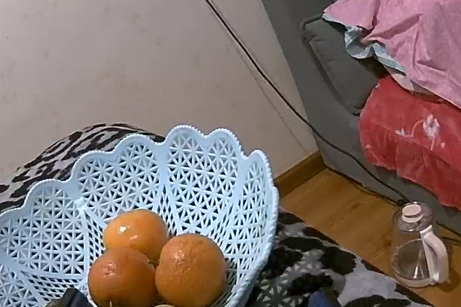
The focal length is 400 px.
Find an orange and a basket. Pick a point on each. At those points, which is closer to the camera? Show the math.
Orange: pixel (190, 274), depth: about 19.2 cm
Basket: pixel (197, 179), depth: about 26.3 cm
Depths: 19.2 < 26.3
Closer: orange
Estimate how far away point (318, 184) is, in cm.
149.0
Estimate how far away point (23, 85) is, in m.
1.097
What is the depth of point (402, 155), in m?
1.019
